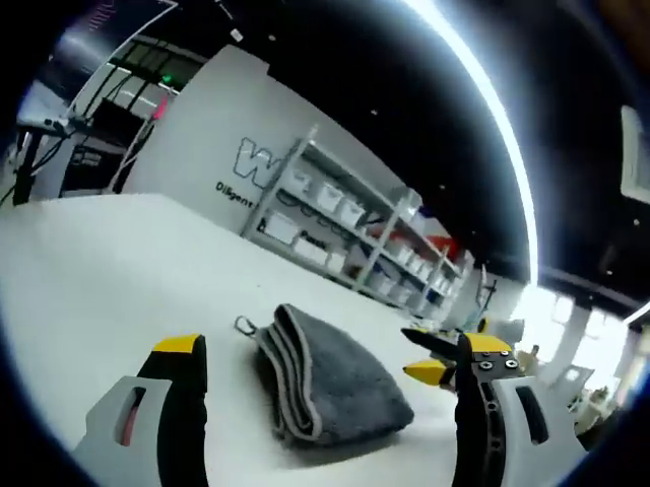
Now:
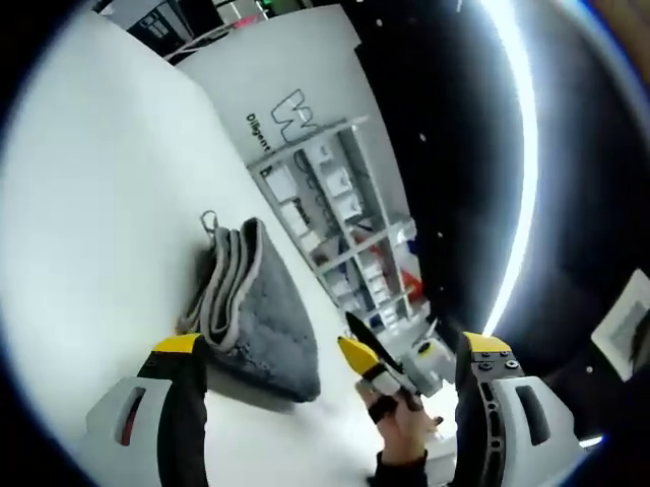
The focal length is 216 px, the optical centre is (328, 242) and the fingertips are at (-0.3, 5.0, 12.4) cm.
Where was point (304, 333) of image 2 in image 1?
[376, 377]
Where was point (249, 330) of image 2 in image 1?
[330, 411]
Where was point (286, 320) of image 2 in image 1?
[356, 378]
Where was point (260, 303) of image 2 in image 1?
[328, 382]
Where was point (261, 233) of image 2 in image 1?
[295, 317]
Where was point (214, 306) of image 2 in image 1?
[292, 407]
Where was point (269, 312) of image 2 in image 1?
[340, 384]
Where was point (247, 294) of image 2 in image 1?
[312, 383]
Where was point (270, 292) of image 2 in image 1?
[332, 366]
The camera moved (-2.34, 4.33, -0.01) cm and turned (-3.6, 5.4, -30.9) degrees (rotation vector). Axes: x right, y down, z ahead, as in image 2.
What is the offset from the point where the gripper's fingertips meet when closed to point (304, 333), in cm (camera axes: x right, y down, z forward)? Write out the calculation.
Same point in image 1: (376, 377)
Lens distortion: too large to triangulate
Depth ~ 23.5 cm
Right of the camera ~ -2.9 cm
Down from the camera ~ 10.7 cm
Offset = (right, down, depth) - fingertips = (-2.9, 10.7, 23.5) - (-0.3, 5.0, 12.4) = (-2.6, 5.7, 11.1) cm
Between the fingers? no
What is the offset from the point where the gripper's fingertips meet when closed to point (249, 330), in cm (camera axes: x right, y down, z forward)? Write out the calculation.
Same point in image 1: (330, 411)
Lens distortion: too large to triangulate
Depth ~ 14.3 cm
Right of the camera ~ -5.9 cm
Down from the camera ~ 6.5 cm
Offset = (right, down, depth) - fingertips = (-5.9, 6.5, 14.3) - (-0.3, 5.0, 12.4) = (-5.6, 1.5, 1.9) cm
Between the fingers? no
